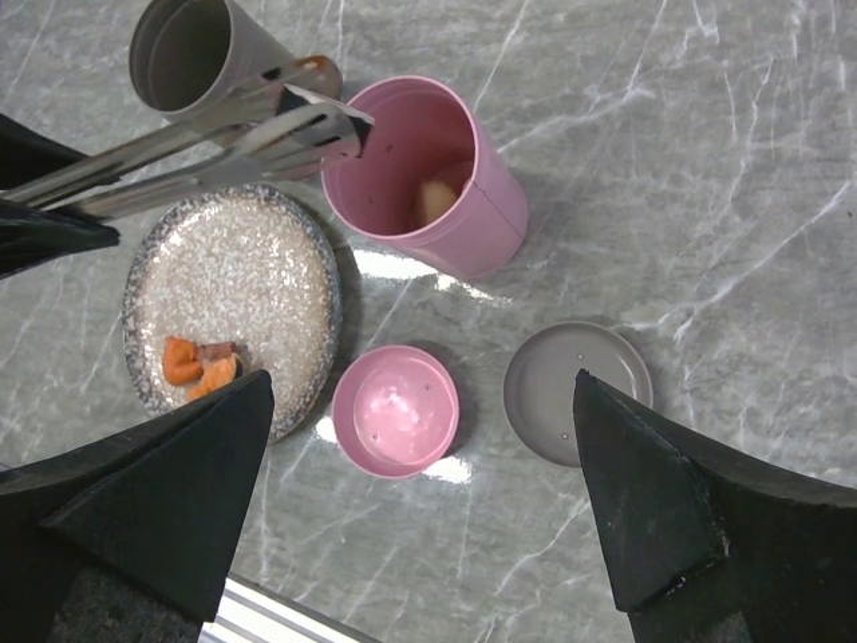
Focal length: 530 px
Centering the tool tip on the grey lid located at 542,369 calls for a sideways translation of 3 in to the right.
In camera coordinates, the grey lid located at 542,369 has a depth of 17 in.
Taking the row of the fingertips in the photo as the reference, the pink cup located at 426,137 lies above it.
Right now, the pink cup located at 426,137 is 12 in from the gripper tips.
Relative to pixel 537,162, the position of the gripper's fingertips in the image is lower.
